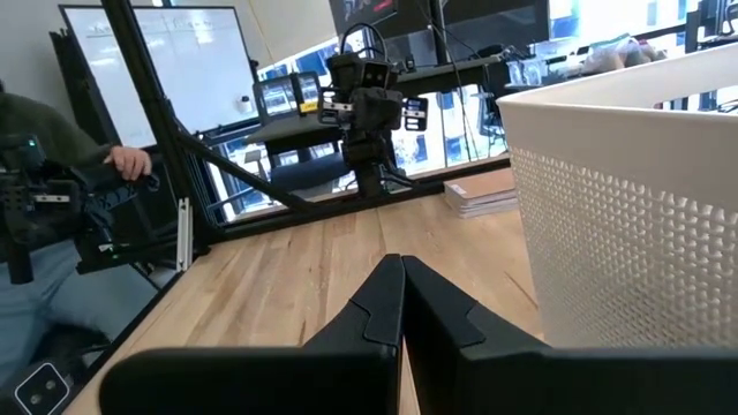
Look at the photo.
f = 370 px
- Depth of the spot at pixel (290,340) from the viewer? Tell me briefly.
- Roughly 40.9 centimetres from the viewpoint.
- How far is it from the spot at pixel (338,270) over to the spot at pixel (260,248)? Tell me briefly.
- About 22.1 centimetres, straight-line.
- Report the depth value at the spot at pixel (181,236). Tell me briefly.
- It's about 71.8 centimetres away.
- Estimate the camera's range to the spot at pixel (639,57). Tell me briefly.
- Roughly 206.0 centimetres.
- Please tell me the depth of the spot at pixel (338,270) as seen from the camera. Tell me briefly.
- Its depth is about 54.2 centimetres.
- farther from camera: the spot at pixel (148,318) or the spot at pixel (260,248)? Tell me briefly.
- The spot at pixel (260,248) is further away.
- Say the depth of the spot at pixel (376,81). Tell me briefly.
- The depth is 61.4 centimetres.
